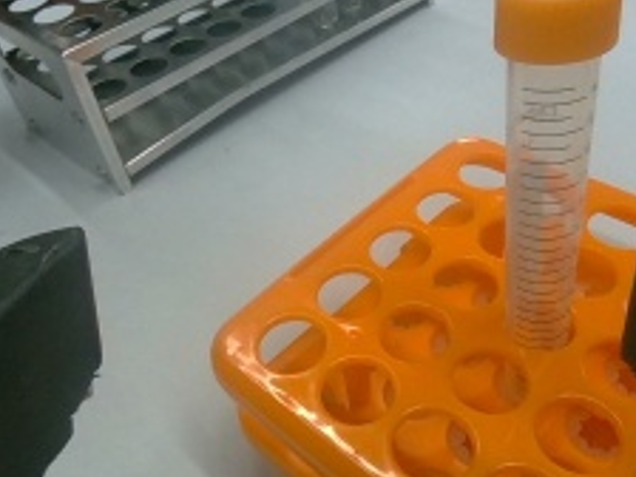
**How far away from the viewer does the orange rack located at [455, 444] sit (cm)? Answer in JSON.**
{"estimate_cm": 13.9}

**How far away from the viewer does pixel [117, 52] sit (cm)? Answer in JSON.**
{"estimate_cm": 30.6}

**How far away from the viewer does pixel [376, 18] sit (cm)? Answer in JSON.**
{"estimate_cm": 37.2}

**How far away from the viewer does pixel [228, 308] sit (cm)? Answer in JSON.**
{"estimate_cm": 23.6}

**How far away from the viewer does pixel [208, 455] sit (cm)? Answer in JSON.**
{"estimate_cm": 19.1}

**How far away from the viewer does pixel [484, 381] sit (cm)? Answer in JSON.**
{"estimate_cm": 14.9}

